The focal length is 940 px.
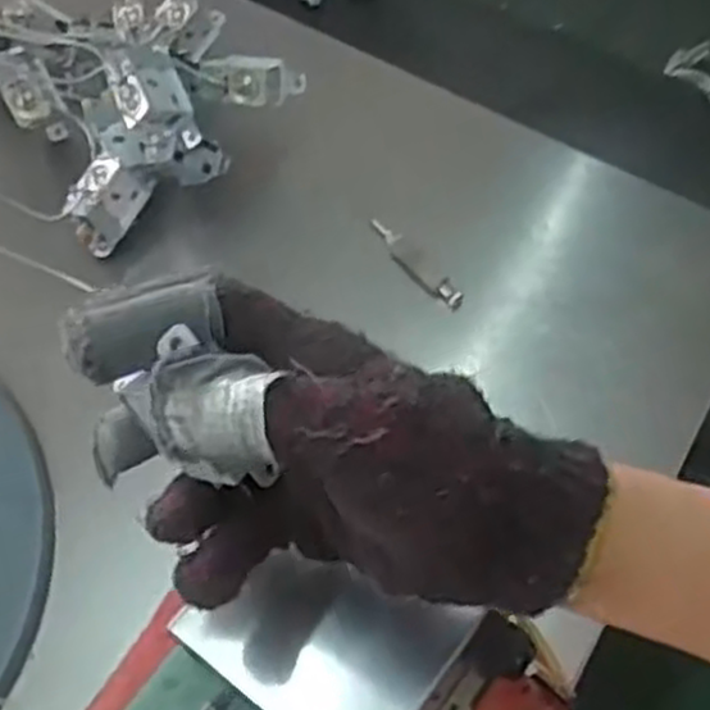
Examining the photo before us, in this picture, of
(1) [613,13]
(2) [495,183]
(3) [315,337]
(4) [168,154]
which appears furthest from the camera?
(1) [613,13]

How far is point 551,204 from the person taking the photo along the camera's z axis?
2.143 feet

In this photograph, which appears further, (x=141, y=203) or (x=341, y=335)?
(x=141, y=203)

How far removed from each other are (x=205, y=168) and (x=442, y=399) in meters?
0.352

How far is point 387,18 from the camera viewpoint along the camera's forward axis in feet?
3.500

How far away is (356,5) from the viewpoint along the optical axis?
1092mm

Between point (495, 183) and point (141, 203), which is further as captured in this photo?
point (495, 183)

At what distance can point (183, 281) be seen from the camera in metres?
0.315

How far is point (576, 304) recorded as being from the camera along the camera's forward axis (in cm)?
62.5

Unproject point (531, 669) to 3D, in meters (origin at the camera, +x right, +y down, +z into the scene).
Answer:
(0.087, 0.154, 0.462)

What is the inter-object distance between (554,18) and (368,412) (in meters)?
0.908

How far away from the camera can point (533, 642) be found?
0.465 metres

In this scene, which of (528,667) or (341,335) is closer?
(341,335)

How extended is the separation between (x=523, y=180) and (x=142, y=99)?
271 millimetres

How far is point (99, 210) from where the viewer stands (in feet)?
1.908

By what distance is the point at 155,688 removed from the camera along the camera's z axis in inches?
19.08

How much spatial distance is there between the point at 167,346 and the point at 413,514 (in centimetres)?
9.3

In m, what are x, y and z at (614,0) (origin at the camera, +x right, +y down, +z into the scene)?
(0.293, -0.400, 1.057)

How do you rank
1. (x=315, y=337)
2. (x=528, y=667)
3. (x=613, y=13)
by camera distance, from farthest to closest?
(x=613, y=13)
(x=528, y=667)
(x=315, y=337)

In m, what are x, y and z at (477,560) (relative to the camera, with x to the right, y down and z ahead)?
(0.037, 0.062, 0.285)

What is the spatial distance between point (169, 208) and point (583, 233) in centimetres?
27.9

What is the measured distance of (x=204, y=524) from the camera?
32.3 centimetres

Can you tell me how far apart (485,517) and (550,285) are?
39.2cm
